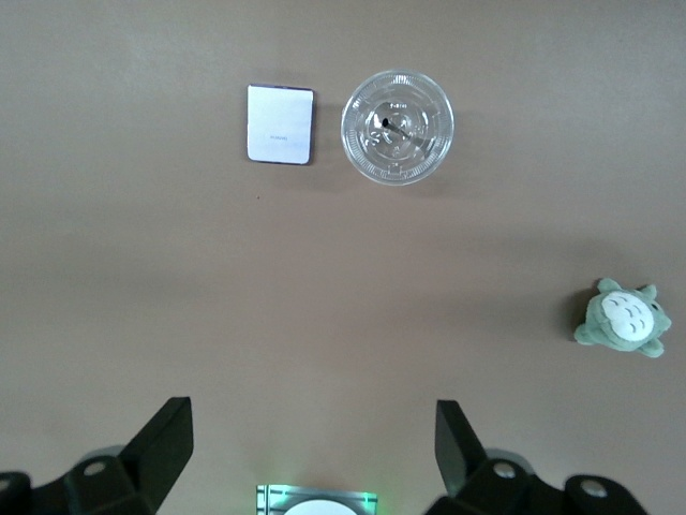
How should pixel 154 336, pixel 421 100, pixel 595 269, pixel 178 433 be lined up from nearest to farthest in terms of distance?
pixel 178 433
pixel 421 100
pixel 595 269
pixel 154 336

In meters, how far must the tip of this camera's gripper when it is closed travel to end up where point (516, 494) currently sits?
0.085

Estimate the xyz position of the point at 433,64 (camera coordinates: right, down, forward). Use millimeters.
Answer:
(102, -225, 478)

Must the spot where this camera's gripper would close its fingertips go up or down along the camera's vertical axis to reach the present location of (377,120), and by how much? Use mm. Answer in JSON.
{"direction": "up", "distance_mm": 181}

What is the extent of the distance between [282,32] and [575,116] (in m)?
0.357

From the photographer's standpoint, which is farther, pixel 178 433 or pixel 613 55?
pixel 613 55

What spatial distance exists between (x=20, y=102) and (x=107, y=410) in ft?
1.461

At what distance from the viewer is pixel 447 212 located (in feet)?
1.730

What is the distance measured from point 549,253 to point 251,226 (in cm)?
39.0

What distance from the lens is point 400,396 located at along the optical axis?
2.000 feet

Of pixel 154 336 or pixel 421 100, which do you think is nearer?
pixel 421 100

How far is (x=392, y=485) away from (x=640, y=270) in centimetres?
48.1

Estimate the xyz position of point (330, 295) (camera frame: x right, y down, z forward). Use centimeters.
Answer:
(-2.0, 5.0, 56.6)

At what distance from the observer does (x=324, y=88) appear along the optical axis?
490 millimetres

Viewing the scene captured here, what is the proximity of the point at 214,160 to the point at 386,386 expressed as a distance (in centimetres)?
39.2

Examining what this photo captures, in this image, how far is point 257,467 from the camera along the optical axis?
2.156 ft

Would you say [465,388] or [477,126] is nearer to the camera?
[477,126]

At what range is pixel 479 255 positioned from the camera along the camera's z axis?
54.3cm

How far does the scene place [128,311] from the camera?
0.582 meters

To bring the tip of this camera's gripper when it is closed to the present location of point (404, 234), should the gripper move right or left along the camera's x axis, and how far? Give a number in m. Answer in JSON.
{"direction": "right", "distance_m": 0.087}

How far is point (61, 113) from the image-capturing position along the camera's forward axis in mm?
505

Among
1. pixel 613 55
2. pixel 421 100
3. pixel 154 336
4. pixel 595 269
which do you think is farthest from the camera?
pixel 154 336

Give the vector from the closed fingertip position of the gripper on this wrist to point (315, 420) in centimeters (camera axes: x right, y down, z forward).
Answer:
(-3.5, 18.4, 46.3)

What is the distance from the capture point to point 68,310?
0.585 meters

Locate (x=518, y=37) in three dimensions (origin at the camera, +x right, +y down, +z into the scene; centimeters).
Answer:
(19.5, -25.2, 46.6)

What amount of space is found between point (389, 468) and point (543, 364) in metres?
0.285

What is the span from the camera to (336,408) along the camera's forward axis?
24.36 inches
